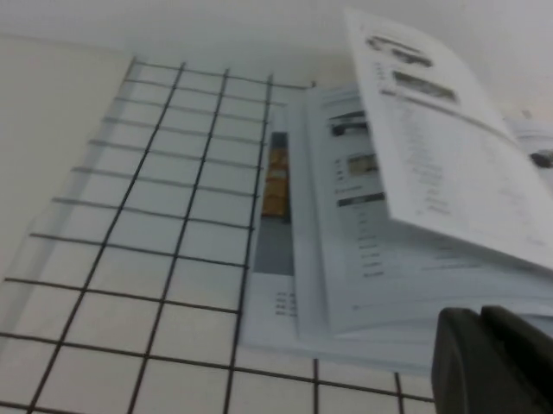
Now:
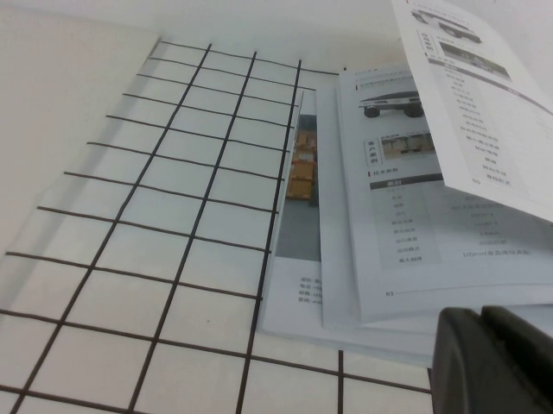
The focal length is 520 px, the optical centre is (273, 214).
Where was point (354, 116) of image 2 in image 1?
[322, 134]
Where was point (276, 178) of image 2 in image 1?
[251, 196]
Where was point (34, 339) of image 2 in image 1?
[36, 360]
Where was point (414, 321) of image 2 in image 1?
[378, 328]
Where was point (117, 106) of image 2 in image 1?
[97, 131]
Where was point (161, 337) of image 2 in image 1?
[151, 353]
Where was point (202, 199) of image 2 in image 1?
[183, 219]
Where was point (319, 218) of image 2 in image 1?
[292, 234]
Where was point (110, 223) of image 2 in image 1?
[98, 247]
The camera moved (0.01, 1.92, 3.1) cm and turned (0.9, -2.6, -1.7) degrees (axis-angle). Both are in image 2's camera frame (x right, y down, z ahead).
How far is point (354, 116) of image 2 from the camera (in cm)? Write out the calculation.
Same point in image 1: (322, 134)
Lens distortion: small
With the camera's turn undone = (322, 134) rotated by (-0.9, 2.6, 1.7) degrees = (348, 144)
Disparity in y = 144 - 116 = 28 px
Pixels from centre = 144 - 214 = -70 px
Depth = (focal length × move down - pixels from centre × move ahead) / disparity = (520 × 1.92 - (-70) × 3.1) / 28 = (998.4 - (-217)) / 28 = 1215.4 / 28 = 43.4 cm
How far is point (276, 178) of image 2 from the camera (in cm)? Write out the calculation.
Same point in image 1: (251, 196)
Lens distortion: small
With the camera's turn undone = (251, 196) rotated by (-0.9, 2.6, 1.7) degrees = (275, 204)
Disparity in y = 204 - 178 = 26 px
Pixels from centre = 204 - 214 = -10 px
Depth = (focal length × move down - pixels from centre × move ahead) / disparity = (520 × 1.92 - (-10) × 3.1) / 26 = (998.4 - (-31)) / 26 = 1029.4 / 26 = 39.6 cm
